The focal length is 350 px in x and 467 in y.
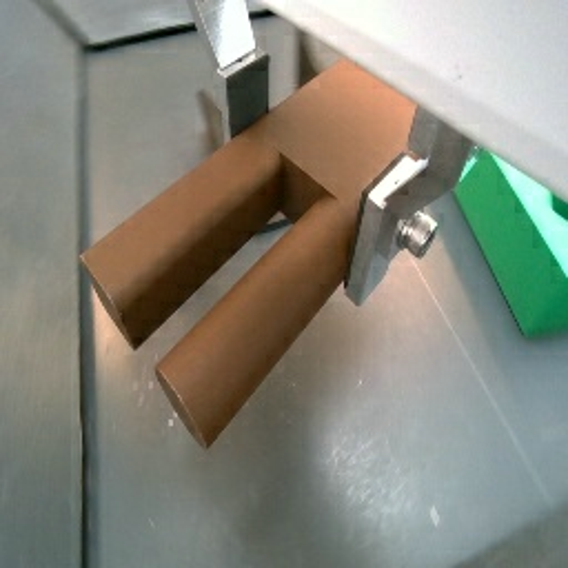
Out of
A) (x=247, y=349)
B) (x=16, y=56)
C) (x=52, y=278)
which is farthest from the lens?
(x=16, y=56)

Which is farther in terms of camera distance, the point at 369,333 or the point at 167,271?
the point at 369,333

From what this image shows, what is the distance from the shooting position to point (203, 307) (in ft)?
0.846

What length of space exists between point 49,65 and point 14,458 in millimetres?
323

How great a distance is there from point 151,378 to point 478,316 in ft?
0.767

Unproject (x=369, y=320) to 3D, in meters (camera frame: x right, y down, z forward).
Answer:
(0.066, 0.019, 0.251)

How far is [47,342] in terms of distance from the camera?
0.217 meters

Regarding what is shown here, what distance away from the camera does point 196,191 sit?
0.140 meters

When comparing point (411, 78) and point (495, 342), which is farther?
point (495, 342)

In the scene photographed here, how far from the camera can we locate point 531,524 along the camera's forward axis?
7.49 inches

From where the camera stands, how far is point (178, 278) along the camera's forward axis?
0.433 feet

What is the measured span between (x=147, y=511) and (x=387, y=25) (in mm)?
208

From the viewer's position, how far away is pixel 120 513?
0.195m

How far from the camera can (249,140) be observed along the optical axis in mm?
157

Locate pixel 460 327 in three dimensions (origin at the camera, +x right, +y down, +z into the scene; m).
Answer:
(0.132, 0.022, 0.248)

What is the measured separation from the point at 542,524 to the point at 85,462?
0.257 metres

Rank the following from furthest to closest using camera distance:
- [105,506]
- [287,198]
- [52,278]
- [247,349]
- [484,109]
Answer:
1. [52,278]
2. [105,506]
3. [287,198]
4. [247,349]
5. [484,109]

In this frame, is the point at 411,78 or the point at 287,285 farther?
the point at 287,285

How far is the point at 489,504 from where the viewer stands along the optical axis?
195 mm

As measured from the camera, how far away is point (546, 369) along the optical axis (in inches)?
9.17

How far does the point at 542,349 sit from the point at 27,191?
1.269 feet

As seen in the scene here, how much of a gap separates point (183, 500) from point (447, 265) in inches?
9.01

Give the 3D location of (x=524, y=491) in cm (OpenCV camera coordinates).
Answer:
(14.3, 8.9, 19.8)
